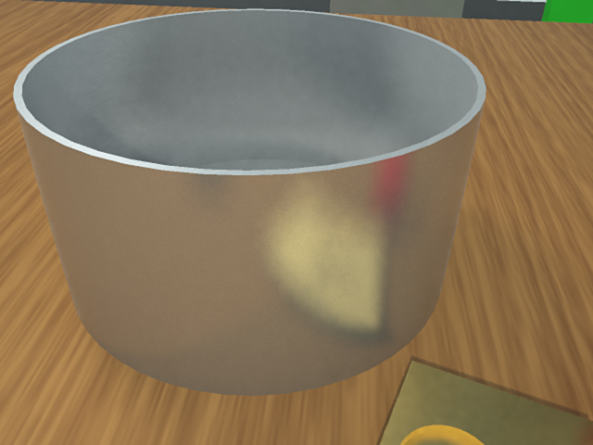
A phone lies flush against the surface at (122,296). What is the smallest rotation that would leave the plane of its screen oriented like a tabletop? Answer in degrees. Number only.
89
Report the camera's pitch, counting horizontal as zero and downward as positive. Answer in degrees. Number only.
34
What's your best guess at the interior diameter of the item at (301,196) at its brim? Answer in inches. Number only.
8.0
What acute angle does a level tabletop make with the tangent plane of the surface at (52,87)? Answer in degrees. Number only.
90
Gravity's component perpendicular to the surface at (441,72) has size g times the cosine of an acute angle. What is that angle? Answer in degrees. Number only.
89
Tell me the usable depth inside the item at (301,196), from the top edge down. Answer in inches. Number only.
4.0
